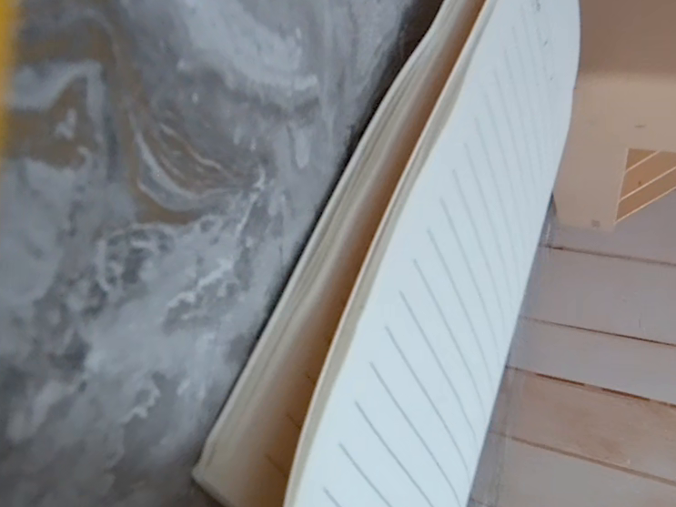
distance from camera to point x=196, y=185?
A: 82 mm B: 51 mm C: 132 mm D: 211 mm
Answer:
A: 82 mm
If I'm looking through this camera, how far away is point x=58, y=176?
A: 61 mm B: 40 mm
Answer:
A: 61 mm
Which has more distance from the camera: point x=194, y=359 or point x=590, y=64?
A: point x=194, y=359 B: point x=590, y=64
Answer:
B: point x=590, y=64
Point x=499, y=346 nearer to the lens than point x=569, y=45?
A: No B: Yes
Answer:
B: Yes
